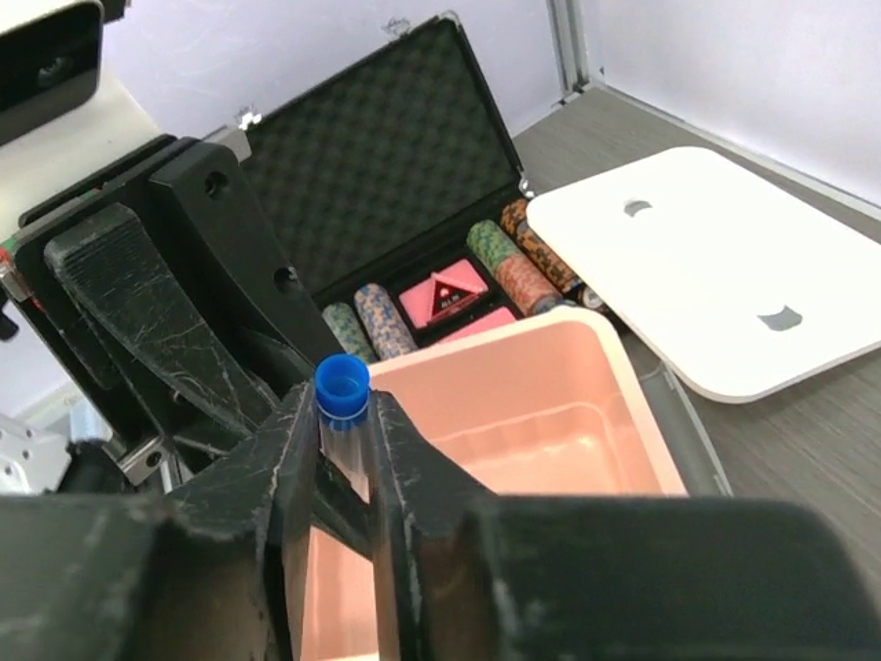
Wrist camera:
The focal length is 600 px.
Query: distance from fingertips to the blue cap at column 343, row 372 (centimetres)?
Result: ~1.2 cm
